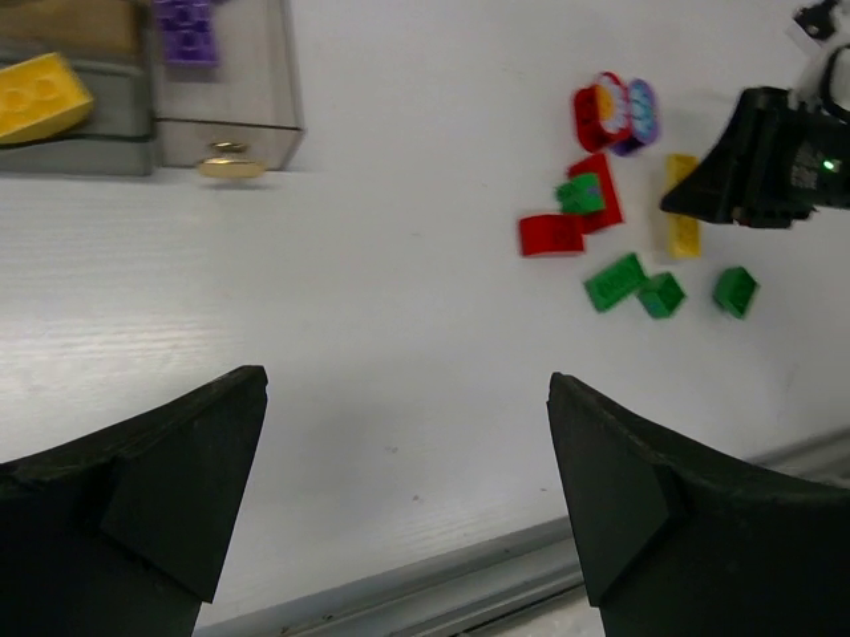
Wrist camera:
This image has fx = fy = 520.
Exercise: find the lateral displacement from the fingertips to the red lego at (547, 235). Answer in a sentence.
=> It comes to 10.4 cm to the right.
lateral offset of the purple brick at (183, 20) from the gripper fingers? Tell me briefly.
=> 14.6 cm to the left, more or less.
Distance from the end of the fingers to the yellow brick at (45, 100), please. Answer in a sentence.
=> I estimate 27.7 cm.
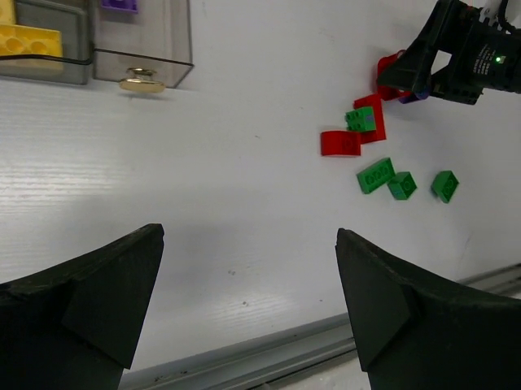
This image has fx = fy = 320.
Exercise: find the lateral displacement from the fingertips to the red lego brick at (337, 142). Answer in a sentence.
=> It comes to 10.3 cm to the right.
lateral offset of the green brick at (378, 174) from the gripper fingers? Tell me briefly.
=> 17.6 cm to the right, more or less.
